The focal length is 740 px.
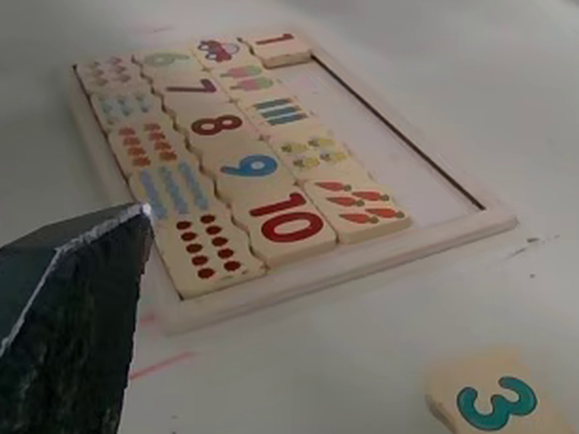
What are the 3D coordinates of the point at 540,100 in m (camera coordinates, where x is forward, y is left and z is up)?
(0.339, -0.118, 0.055)

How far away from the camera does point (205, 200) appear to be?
10.55 inches

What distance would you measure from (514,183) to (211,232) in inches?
4.71

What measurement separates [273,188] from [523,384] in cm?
11.6

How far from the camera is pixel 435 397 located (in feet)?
0.644

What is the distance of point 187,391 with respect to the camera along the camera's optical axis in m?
0.205

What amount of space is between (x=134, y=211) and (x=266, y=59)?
0.899ft

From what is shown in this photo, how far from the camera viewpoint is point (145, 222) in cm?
10.7

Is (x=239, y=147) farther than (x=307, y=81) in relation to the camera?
No

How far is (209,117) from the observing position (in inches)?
12.52

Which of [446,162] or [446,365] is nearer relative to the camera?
[446,365]

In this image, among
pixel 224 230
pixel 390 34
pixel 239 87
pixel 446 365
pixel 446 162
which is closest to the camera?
pixel 446 365

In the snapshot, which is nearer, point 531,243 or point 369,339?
point 369,339

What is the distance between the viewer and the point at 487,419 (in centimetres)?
18.9

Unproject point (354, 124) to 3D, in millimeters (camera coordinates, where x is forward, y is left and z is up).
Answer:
(320, -28, 40)

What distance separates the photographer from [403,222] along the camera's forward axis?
10.16 inches

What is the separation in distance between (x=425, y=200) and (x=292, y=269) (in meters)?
0.064

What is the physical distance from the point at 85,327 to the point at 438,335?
15.6 centimetres

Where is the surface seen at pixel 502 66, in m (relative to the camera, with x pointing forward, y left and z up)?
(0.368, -0.109, 0.077)

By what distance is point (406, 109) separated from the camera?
332mm

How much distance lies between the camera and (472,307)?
229 mm

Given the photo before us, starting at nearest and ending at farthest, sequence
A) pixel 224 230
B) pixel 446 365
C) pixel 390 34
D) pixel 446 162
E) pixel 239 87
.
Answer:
pixel 446 365 → pixel 224 230 → pixel 446 162 → pixel 239 87 → pixel 390 34

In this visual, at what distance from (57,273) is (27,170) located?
9.36 inches
